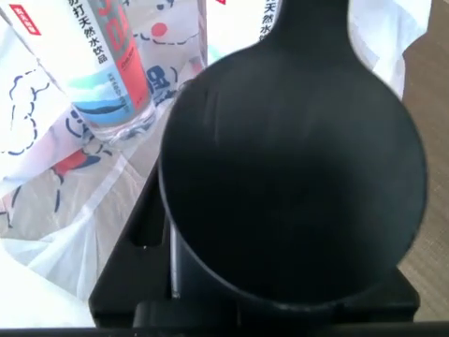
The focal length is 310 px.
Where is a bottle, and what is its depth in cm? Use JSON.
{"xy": [74, 32], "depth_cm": 14.6}
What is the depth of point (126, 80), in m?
0.194
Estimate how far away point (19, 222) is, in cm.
23.6
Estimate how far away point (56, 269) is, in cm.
22.3
